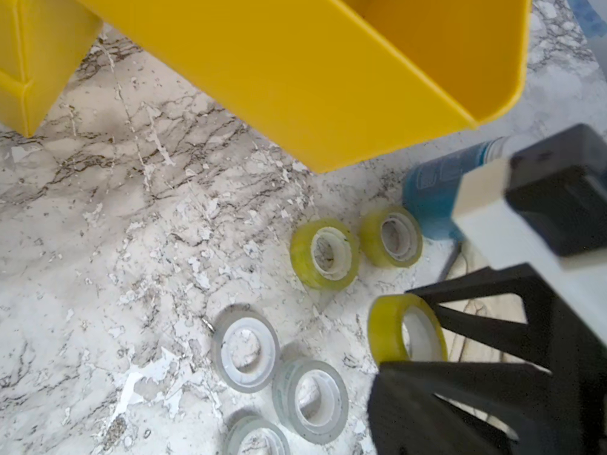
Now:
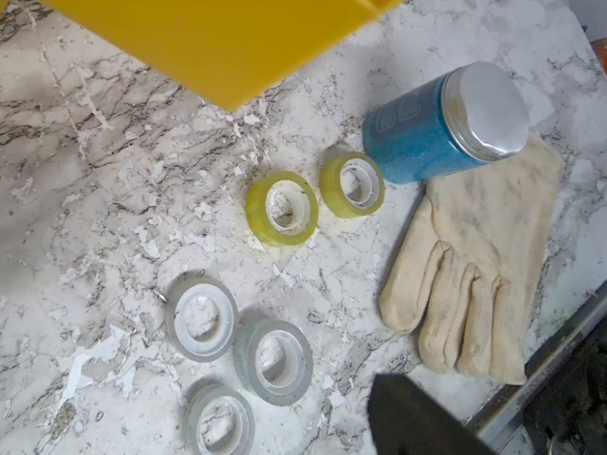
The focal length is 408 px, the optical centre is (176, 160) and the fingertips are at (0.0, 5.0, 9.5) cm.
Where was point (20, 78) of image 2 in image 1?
[97, 113]
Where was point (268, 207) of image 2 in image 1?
[312, 251]
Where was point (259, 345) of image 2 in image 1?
[299, 382]
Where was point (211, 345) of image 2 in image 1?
[252, 377]
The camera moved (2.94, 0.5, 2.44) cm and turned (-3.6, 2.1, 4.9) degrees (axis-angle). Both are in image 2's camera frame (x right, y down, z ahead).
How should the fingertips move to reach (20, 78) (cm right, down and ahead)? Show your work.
In image 1: (97, 113)
Lens distortion: small
Corrected for the turn = (97, 113) rotated by (3.6, -2.1, -4.9) degrees = (76, 94)
Parallax in x = 76 - 20 = 56 px
Pixels from centre = 76 - 176 = -100 px
Depth = (focal length * move right - pixels from centre * move ahead) / parallax = (408 * 2.94 - (-100) * 2.44) / 56 = (1199.52 - (-244)) / 56 = 1443.52 / 56 = 25.8 cm
Right of the camera ≈ -9.9 cm
Down from the camera ≈ -4.9 cm
Offset = (right, down, depth) - fingertips = (-9.9, -4.9, 25.8) - (0.0, 5.0, 9.5) = (-9.9, -9.9, 16.3) cm
If I closed now, would that point be between the fingertips? no
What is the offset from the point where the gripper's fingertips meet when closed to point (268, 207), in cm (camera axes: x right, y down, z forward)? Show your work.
In image 1: (312, 251)
Lens distortion: small
Corrected for the turn = (312, 251) rotated by (3.6, -2.1, -4.9) degrees = (300, 213)
Parallax in x = 300 - 268 = 32 px
Pixels from centre = 300 - 176 = 124 px
Depth = (focal length * move right - pixels from centre * move ahead) / parallax = (408 * 2.94 - 124 * 2.44) / 32 = (1199.52 - 302.56) / 32 = 896.96 / 32 = 28.0 cm
Right of the camera ≈ 6.3 cm
Down from the camera ≈ 3.0 cm
Offset = (right, down, depth) - fingertips = (6.3, 3.0, 28.0) - (0.0, 5.0, 9.5) = (6.3, -2.0, 18.5) cm
If I closed now, would that point be between the fingertips? no
